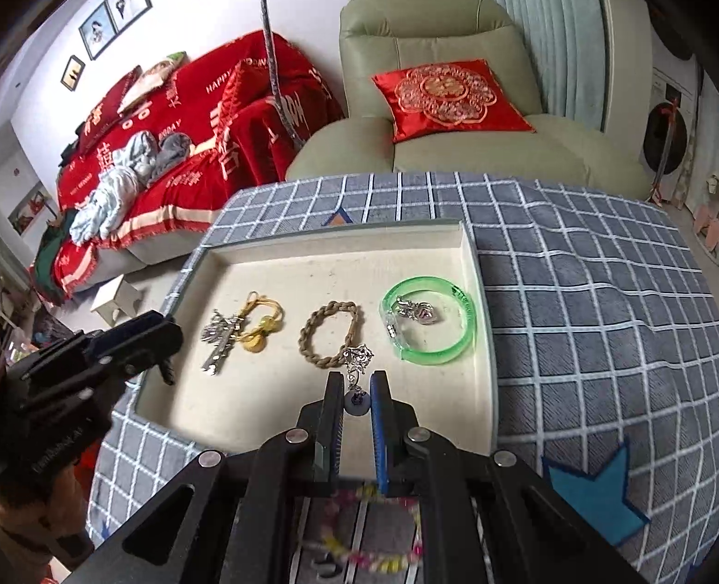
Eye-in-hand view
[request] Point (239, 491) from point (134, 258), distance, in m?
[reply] 1.565
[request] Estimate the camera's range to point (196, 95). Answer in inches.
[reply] 40.9
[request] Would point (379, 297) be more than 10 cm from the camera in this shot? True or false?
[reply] true
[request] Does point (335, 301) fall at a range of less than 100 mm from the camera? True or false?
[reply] false
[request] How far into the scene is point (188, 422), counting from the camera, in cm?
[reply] 20.3
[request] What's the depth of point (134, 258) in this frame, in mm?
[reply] 1121
